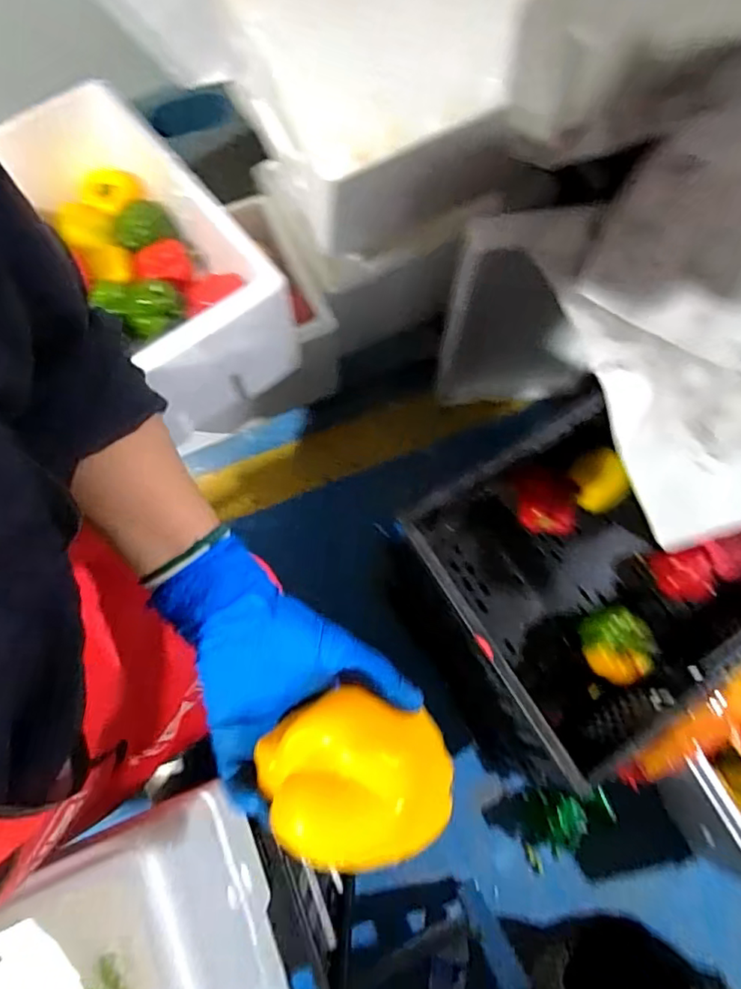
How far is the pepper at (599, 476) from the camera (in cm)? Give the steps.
Edges: (587, 453), (610, 510)
True size ≈ 9.8 cm
Apparent size = √((610 - 587)² + (510 - 453)²) = 61 px
Focal length ≈ 570 px
Distance from the camera = focal length · true size / apparent size = 570 · 9.8 / 61 = 91.6 cm
